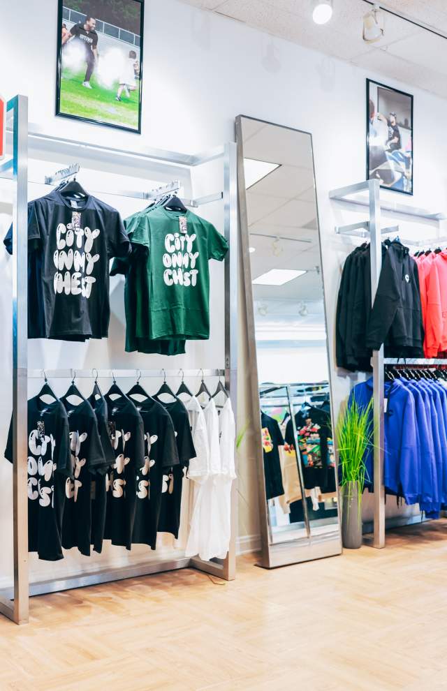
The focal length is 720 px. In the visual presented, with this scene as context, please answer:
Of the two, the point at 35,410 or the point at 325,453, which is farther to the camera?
the point at 325,453

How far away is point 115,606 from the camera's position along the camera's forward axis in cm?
349

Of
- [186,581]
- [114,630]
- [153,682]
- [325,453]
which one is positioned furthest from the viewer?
[325,453]

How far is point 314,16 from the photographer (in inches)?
163

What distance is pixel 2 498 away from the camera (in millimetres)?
3604

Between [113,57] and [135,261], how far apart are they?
48.3 inches

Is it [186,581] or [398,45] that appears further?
[398,45]

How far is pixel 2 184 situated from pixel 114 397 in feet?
4.07

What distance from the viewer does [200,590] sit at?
12.3 ft

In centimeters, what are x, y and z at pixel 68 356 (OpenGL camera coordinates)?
(-83, -6, -388)

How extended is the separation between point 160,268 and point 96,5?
1.56m

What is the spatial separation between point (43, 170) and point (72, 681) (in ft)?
8.17

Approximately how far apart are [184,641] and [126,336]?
158 cm

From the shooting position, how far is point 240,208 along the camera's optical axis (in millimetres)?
4570

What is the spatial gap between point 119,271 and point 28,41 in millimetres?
1287

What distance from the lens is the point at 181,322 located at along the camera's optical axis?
12.4ft

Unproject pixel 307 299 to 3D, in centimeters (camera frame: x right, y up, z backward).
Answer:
(56, 30, -479)

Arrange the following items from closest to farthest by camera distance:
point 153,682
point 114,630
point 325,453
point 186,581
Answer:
point 153,682 → point 114,630 → point 186,581 → point 325,453

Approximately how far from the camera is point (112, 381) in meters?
4.03

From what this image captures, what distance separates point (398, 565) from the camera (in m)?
4.29

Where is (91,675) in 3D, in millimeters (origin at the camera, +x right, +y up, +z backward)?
(-492, -1232, -2691)

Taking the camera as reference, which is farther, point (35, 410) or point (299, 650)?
point (35, 410)

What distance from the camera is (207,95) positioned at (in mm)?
4512
